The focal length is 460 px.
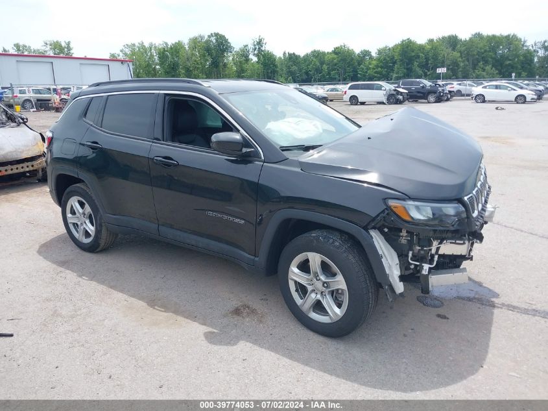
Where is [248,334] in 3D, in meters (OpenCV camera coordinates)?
(-0.20, 1.00, 3.59)

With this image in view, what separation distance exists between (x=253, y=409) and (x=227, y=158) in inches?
76.4

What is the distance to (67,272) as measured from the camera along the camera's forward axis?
4820mm

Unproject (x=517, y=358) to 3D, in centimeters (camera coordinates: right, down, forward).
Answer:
(168, 105, 321)

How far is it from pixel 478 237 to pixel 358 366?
1217 millimetres

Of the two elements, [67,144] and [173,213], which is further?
[67,144]

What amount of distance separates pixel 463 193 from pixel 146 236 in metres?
2.99

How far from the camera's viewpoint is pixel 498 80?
1980 inches

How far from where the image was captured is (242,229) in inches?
150

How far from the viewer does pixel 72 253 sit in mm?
5336

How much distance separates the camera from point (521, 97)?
34188 millimetres

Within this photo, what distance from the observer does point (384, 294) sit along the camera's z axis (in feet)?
13.8

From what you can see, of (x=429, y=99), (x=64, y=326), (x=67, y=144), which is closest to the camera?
(x=64, y=326)

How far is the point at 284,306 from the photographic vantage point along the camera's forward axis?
3998mm

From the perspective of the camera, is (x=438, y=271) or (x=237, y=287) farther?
(x=237, y=287)

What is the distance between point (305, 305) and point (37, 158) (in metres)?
7.18

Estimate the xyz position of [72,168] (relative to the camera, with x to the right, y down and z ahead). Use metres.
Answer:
(-2.19, -0.40, 5.07)

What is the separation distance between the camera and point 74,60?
51.0 meters

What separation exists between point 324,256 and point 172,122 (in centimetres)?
204

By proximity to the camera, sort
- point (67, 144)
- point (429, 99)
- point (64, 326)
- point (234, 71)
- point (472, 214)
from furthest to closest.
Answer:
point (234, 71) > point (429, 99) > point (67, 144) > point (64, 326) > point (472, 214)

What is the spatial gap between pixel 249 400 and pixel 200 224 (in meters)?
1.68

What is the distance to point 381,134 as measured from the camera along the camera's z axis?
382 cm

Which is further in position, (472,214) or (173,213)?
(173,213)
